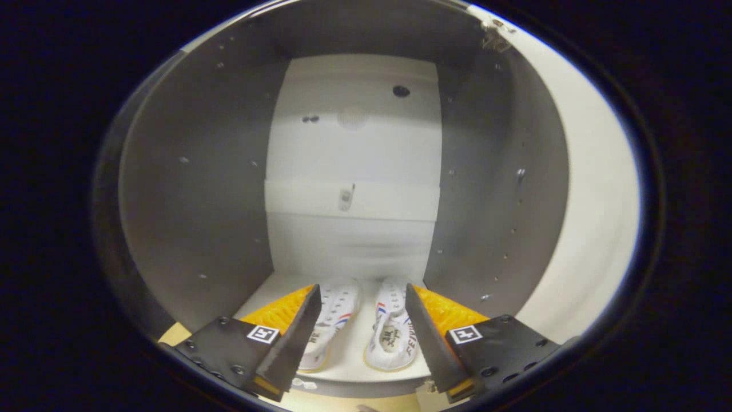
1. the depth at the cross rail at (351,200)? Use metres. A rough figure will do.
about 0.34m
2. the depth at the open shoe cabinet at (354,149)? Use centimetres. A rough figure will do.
about 32cm
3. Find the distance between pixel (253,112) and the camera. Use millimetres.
about 231mm
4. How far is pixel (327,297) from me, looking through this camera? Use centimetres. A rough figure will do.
about 28cm
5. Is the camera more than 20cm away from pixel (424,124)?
yes
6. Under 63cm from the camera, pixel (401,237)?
yes
